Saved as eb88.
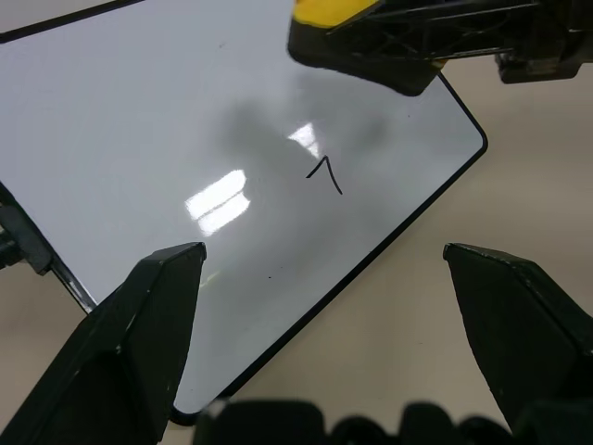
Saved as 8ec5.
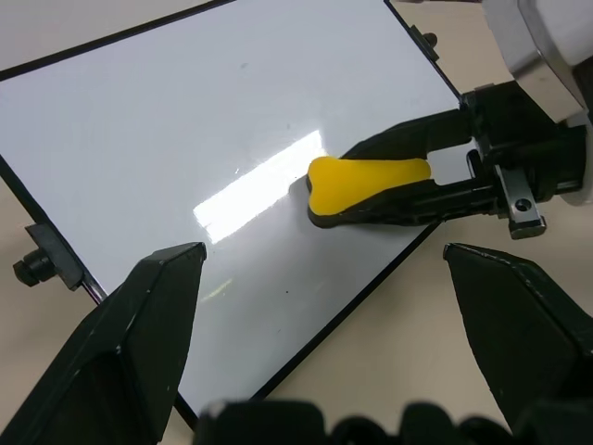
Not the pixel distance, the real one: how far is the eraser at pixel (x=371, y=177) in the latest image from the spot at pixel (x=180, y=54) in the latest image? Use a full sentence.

The direct distance between the eraser at pixel (x=371, y=177) in the latest image and the spot at pixel (x=180, y=54) in the latest image works out to 12.3 centimetres.

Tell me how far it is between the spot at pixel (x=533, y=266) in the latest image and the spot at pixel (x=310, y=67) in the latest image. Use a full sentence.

Measured point to point, the spot at pixel (x=533, y=266) in the latest image and the spot at pixel (x=310, y=67) in the latest image are 19.4 centimetres apart.

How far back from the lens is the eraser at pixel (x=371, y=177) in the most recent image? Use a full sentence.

Judging by eye, the eraser at pixel (x=371, y=177) in the most recent image is 19.0 centimetres from the camera.

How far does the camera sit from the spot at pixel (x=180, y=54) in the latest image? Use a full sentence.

From where the picture was taken, the spot at pixel (x=180, y=54) in the latest image is about 19.8 centimetres away.

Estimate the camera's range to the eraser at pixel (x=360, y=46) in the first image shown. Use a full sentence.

Measured from the camera, the eraser at pixel (x=360, y=46) in the first image shown is 12.4 centimetres away.

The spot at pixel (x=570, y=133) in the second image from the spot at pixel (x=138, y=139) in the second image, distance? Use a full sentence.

The distance separating the spot at pixel (x=570, y=133) in the second image and the spot at pixel (x=138, y=139) in the second image is roughly 19.1 centimetres.

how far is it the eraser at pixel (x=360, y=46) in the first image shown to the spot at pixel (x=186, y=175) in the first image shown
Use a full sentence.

The direct distance between the eraser at pixel (x=360, y=46) in the first image shown and the spot at pixel (x=186, y=175) in the first image shown works out to 11.0 centimetres.

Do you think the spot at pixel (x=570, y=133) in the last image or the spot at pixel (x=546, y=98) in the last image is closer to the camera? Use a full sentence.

Of the spot at pixel (x=570, y=133) in the last image and the spot at pixel (x=546, y=98) in the last image, the one in front from the camera's view is the spot at pixel (x=546, y=98) in the last image.

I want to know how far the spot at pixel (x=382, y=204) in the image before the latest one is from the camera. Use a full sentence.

Judging by eye, the spot at pixel (x=382, y=204) in the image before the latest one is 24.3 centimetres from the camera.

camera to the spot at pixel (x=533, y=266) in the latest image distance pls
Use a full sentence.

The spot at pixel (x=533, y=266) in the latest image is at a depth of 7.6 centimetres.

